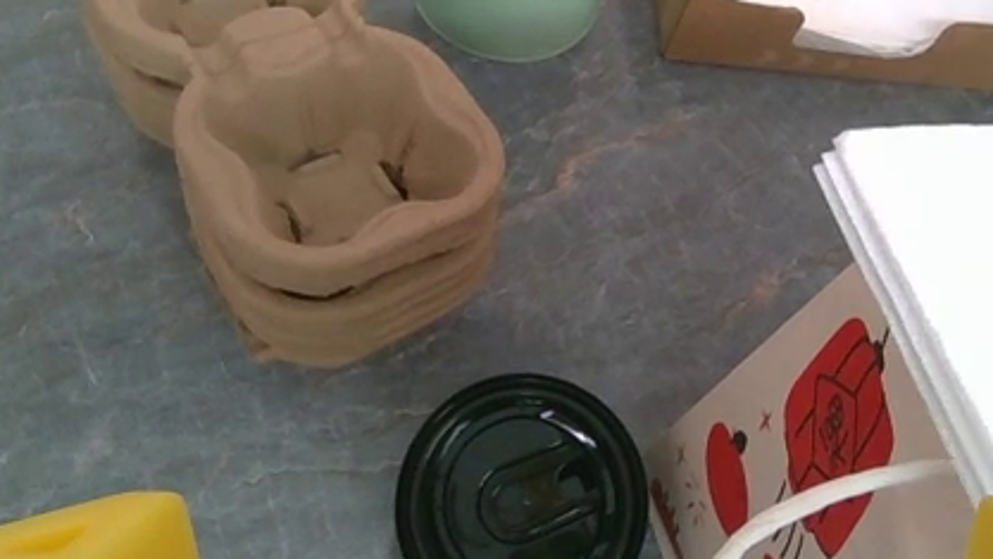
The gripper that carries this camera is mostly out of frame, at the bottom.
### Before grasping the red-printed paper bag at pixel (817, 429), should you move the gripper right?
Yes.

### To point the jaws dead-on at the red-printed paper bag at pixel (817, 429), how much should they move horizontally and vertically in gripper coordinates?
Right: 6.2 centimetres / down: 8.8 centimetres.

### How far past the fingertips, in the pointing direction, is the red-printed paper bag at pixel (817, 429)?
12.3 centimetres.

